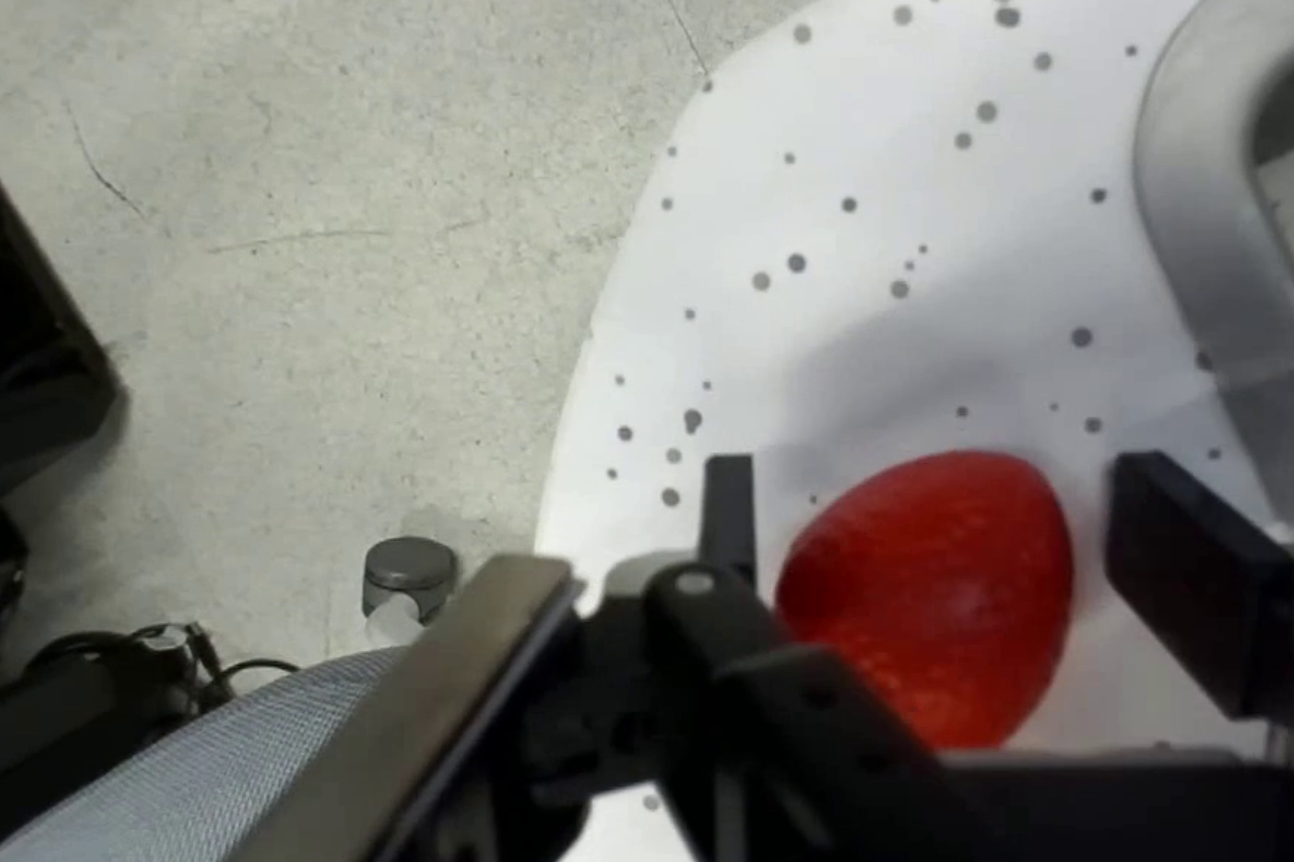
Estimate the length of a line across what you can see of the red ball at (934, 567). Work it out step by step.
Real size ≈ 4.1 cm
Opposite edges: (846, 493), (1054, 669)
Size in pixels = √((1054 − 846)² + (669 − 493)²) = 272 px
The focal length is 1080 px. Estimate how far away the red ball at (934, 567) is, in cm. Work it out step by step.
Depth = focal length × real size / size in pixels = 1080 × 4.1 / 272 = 16.3 cm
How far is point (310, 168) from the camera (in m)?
0.842
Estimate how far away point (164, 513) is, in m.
0.976
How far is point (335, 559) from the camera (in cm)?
94.5
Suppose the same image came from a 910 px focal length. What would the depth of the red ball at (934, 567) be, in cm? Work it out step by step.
Depth = focal length × real size / size in pixels = 910 × 4.1 / 272 = 13.7 cm
